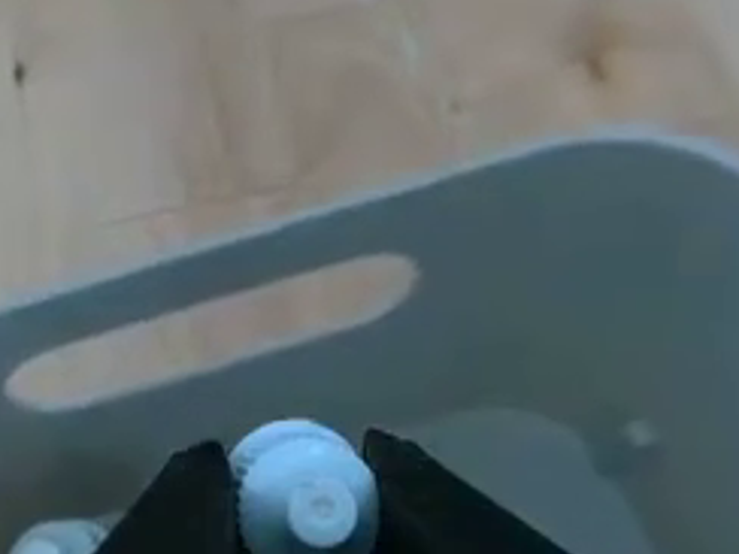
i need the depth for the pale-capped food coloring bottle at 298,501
0.089 m
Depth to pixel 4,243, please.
0.199 m
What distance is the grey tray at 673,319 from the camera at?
0.141 m
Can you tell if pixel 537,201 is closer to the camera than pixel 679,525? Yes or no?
yes
